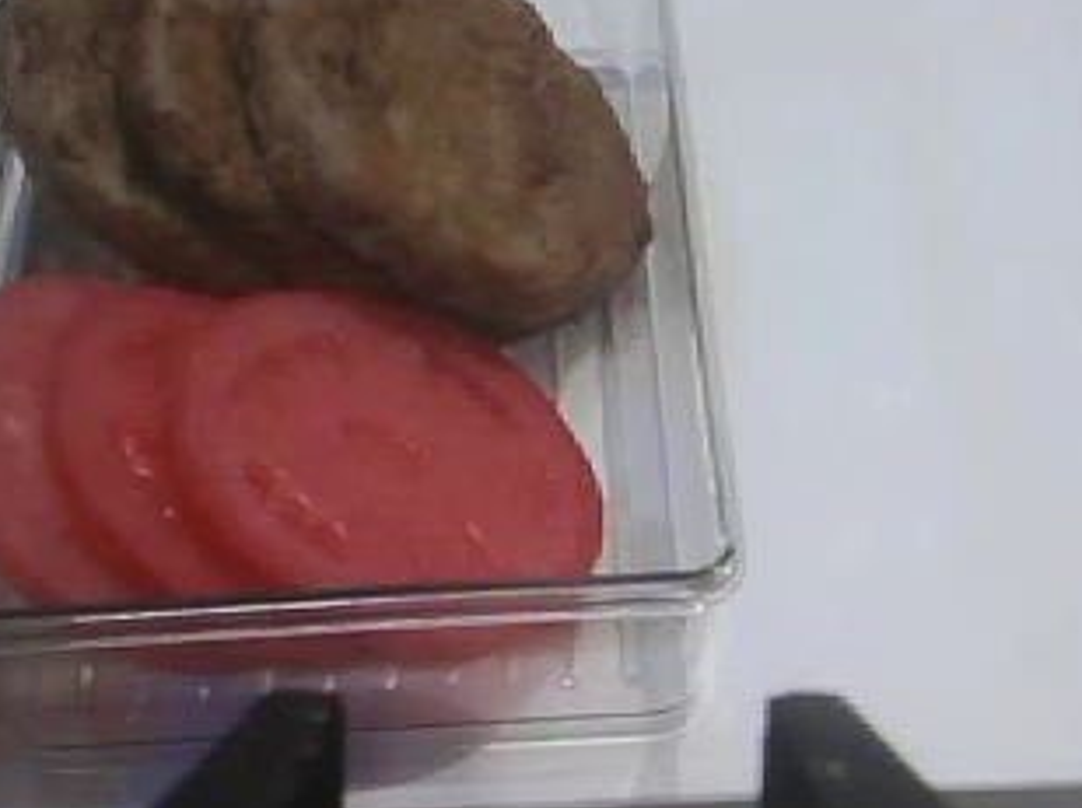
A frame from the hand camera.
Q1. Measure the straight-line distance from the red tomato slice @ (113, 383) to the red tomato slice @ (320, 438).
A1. About 3.7 centimeters

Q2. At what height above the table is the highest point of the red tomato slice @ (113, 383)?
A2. About 4.9 centimeters

